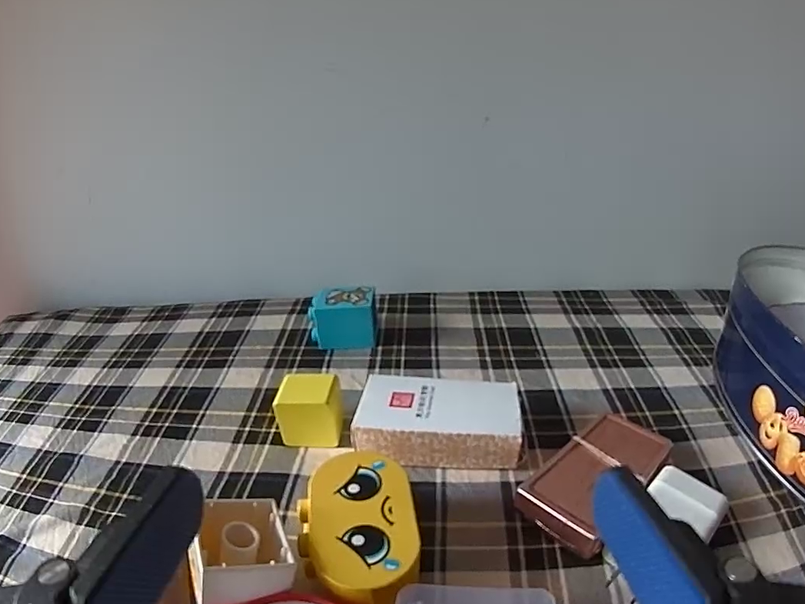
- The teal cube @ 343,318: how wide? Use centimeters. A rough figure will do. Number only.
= 4
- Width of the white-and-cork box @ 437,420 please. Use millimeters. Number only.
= 43
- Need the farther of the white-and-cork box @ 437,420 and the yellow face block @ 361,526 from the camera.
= white-and-cork box
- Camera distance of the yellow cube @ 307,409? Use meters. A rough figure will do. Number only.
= 0.22
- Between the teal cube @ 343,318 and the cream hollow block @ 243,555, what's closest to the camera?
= cream hollow block
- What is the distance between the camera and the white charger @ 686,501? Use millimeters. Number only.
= 154
